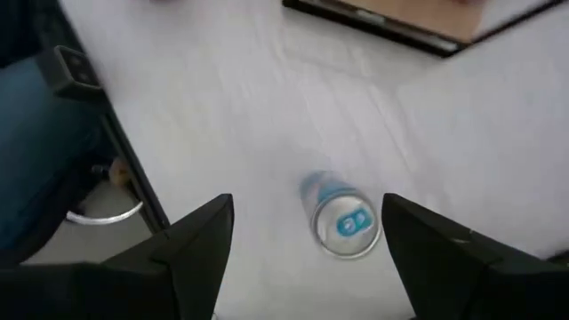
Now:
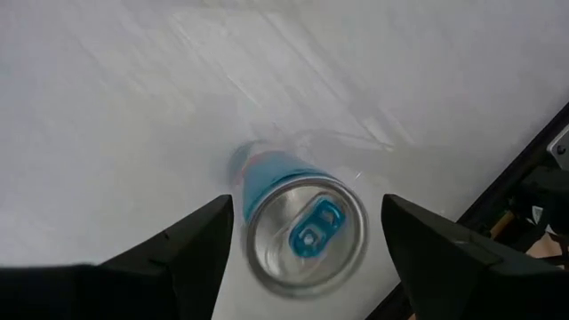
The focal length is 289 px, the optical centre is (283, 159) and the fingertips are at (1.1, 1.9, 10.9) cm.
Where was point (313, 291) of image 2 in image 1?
[340, 257]
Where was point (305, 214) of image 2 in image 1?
[349, 212]
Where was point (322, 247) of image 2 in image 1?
[353, 233]
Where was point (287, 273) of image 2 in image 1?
[330, 242]
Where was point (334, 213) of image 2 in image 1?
[365, 217]
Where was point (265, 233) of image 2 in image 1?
[324, 216]
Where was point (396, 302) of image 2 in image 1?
out of view
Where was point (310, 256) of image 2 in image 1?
[345, 235]
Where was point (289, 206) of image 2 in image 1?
[342, 205]
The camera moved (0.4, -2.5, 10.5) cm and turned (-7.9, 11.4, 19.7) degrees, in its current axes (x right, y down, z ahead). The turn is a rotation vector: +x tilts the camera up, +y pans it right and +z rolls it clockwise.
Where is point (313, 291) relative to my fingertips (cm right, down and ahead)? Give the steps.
In image 1: (340, 257)
Lens distortion: small
With the camera's turn undone = (340, 257) rotated by (7.9, -11.4, -19.7) degrees = (303, 199)
Parallax in y = 199 − 291 = -92 px
Pixels from centre = 199 − 159 = 40 px
Depth = (focal length × move down − pixels from centre × move ahead) / parallax = (289 × (-2.5) − 40 × 10.5) / (-92) = (-722.5 − 420) / (-92) = -1142.5 / (-92) = 12.4 cm
Right of the camera = (x − centre x) × depth / focal length = (313 − 283) × 12.4 / 289 = 1.3 cm
Down from the camera = (y − centre y) × depth / focal length = (291 − 159) × 12.4 / 289 = 5.7 cm
Offset = (right, down, depth) − fingertips = (1.3, 5.7, 12.4) − (1.1, 1.9, 10.9) = (0.2, 3.8, 1.5) cm
Between the fingers? no
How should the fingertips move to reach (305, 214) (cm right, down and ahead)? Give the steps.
In image 1: (349, 212)
Lens distortion: small
With the camera's turn undone = (349, 212) rotated by (7.9, -11.4, -19.7) degrees = (298, 157)
Parallax in y = 157 − 214 = -57 px
Pixels from centre = 157 − 159 = -2 px
Depth = (focal length × move down − pixels from centre × move ahead) / parallax = (289 × (-2.5) − (-2) × 10.5) / (-57) = (-722.5 − (-21)) / (-57) = -701.5 / (-57) = 12.3 cm
Right of the camera = (x − centre x) × depth / focal length = (305 − 283) × 12.3 / 289 = 0.9 cm
Down from the camera = (y − centre y) × depth / focal length = (214 − 159) × 12.3 / 289 = 2.3 cm
Offset = (right, down, depth) − fingertips = (0.9, 2.3, 12.3) − (1.1, 1.9, 10.9) = (-0.2, 0.4, 1.4) cm
Between the fingers? maybe
